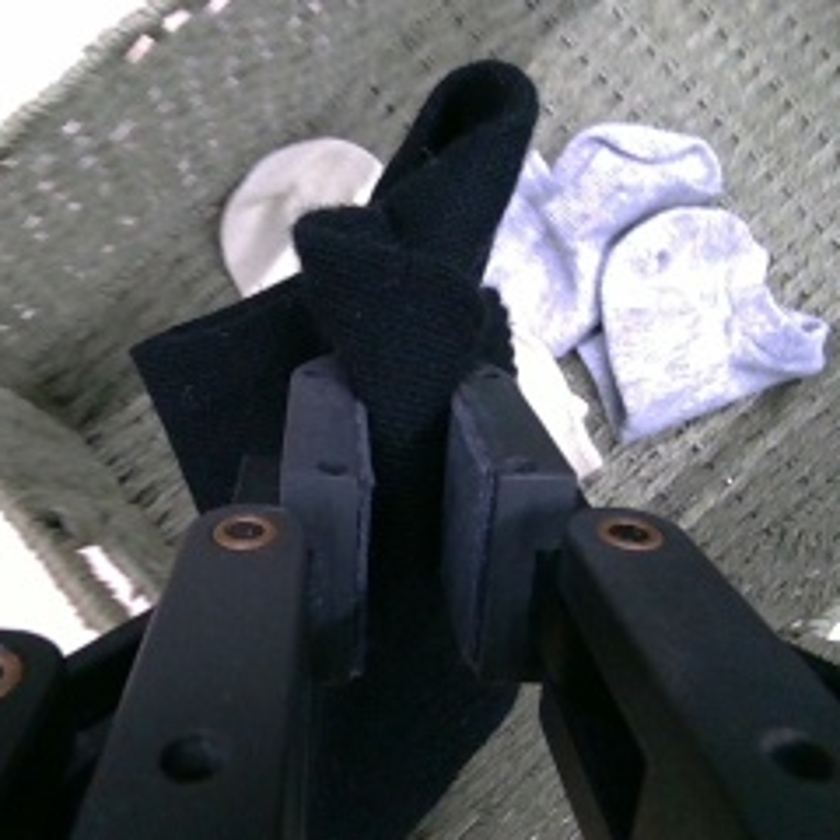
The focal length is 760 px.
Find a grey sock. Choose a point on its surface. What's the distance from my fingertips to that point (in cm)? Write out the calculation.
Where the fingertips would meet: pixel (411, 434), depth ≈ 11.2 cm
Grey sock: pixel (701, 341), depth ≈ 27.9 cm
Ahead = object depth - fingertip depth = 27.9 - 11.2 = 16.7 cm
Right of the fingertips ≈ 12.2 cm
Down from the fingertips ≈ -3.1 cm
Total distance = sqrt(ahead^2 + right^2 + down^2) = sqrt(16.7^2 + 12.2^2 + (-3.1)^2) = 20.9 cm
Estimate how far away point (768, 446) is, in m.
0.302
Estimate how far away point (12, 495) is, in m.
0.188
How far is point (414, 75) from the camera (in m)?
0.314
